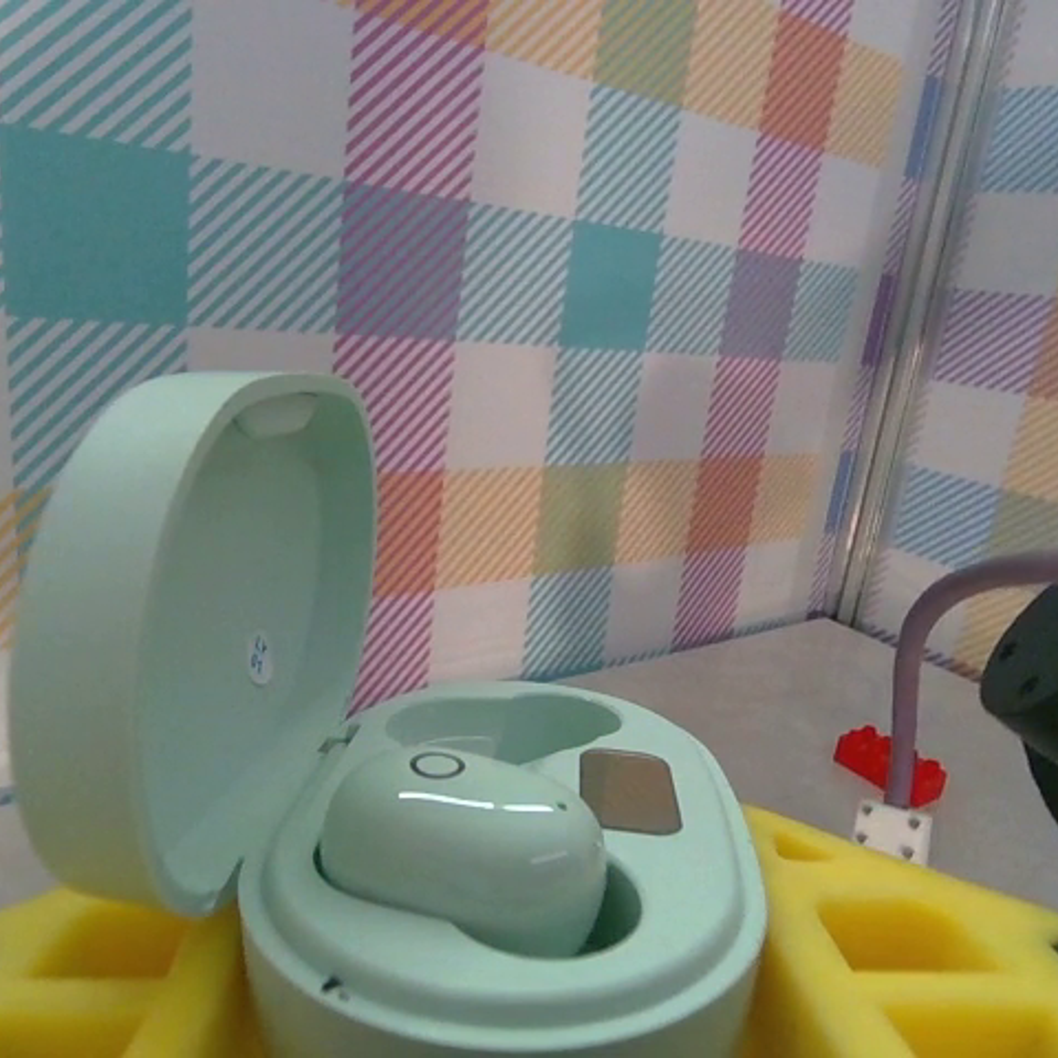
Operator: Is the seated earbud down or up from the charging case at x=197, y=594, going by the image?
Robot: down
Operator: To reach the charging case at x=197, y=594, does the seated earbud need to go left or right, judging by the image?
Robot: left
